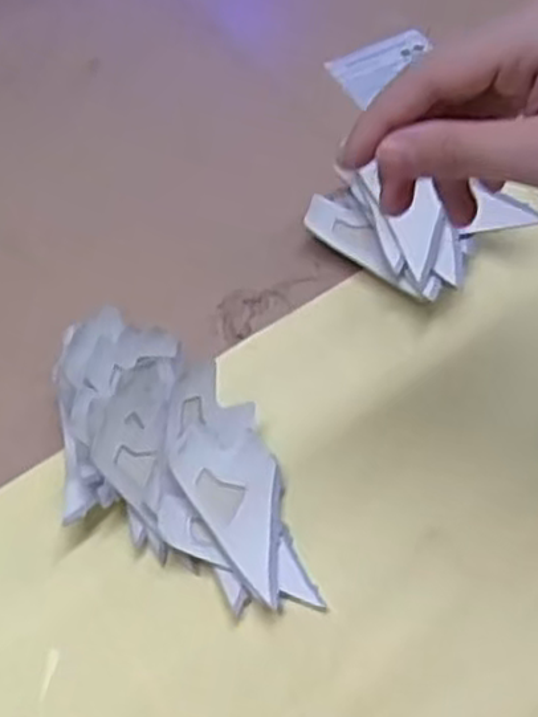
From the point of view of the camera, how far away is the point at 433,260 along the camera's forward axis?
0.478 m

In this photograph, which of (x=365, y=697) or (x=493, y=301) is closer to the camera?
(x=365, y=697)

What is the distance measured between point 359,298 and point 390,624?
0.172 meters

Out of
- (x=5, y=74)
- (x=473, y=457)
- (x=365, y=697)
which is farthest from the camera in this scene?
(x=5, y=74)

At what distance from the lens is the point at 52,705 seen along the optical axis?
1.284 feet

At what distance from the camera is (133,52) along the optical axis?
59.5cm

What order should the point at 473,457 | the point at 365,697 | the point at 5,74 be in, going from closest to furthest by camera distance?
the point at 365,697 → the point at 473,457 → the point at 5,74

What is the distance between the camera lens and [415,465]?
1.490 ft

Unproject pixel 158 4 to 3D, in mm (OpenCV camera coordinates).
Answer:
(-76, -244, 616)

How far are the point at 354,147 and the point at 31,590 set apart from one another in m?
0.244

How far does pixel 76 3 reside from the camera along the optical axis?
0.602 m

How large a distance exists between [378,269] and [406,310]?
27mm

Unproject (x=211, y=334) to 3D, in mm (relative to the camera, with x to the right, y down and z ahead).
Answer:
(-31, -13, 487)

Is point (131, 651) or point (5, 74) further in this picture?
point (5, 74)

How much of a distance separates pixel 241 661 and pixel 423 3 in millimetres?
481

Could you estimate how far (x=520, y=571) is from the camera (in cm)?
42.6

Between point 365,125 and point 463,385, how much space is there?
20.4 centimetres

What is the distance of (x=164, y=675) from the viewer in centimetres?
39.8

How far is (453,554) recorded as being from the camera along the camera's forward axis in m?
0.429

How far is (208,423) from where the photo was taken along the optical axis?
0.430 meters

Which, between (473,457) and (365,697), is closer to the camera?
(365,697)

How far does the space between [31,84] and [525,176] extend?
385 millimetres

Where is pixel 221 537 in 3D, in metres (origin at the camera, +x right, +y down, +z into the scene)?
(-0.021, 0.078, 0.413)
